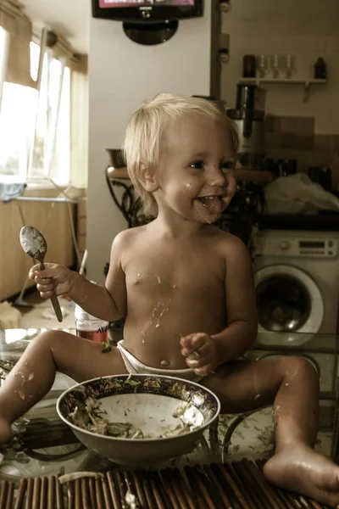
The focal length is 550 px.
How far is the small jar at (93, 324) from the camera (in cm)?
95.4
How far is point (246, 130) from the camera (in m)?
2.346
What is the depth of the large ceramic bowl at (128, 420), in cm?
58.1
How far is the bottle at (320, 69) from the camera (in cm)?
327.7
